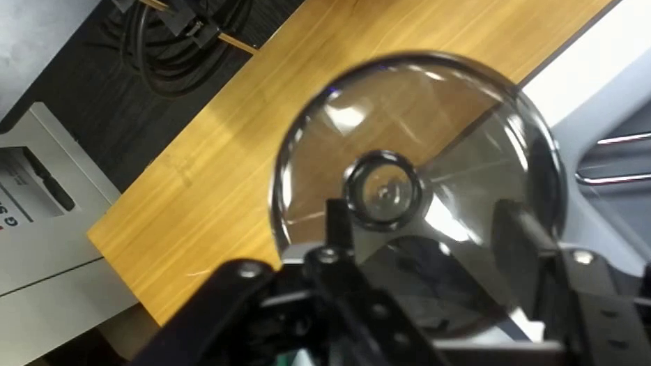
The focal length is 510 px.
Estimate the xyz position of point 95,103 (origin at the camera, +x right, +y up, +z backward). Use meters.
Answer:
(-0.547, 0.189, -1.219)

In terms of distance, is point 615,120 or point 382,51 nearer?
point 615,120

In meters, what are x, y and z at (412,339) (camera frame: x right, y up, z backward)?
(0.015, -0.027, -0.089)

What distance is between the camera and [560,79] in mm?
180

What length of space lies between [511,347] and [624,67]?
0.123 metres

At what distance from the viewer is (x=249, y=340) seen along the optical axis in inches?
4.48

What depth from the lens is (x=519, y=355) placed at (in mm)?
94

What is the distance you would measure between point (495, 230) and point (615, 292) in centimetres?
6.4

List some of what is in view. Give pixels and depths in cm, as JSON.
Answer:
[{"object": "lid", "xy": [457, 125], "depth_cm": 17.8}]

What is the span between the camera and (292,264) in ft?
0.428

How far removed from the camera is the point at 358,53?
71.4 centimetres

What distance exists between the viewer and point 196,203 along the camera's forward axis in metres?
0.808

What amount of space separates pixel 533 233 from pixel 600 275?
2.6 centimetres

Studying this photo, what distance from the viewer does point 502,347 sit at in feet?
0.317

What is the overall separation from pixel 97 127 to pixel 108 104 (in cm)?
6.5

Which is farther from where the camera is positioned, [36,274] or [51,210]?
[51,210]

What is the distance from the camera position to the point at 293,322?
11.9 cm

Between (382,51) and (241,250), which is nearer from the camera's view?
(382,51)
